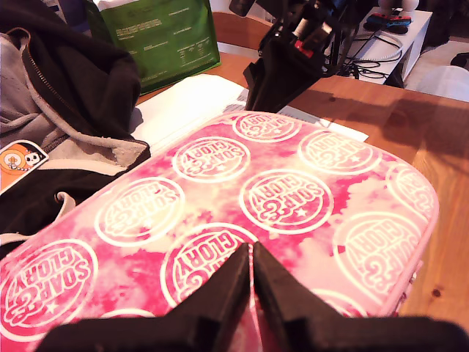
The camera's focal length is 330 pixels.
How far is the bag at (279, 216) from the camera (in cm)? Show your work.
Actual span ≈ 23.8 cm
Edges: (28, 241), (438, 201)
Span in pixels = sqrt((438 - 28)^2 + (241 - 201)^2) = 412 px
Distance = focal length * actual span / span in pixels = 330 * 23.8 / 412 = 19.1 cm
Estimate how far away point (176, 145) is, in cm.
24.8
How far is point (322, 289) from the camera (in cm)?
15.5
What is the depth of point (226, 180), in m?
0.214
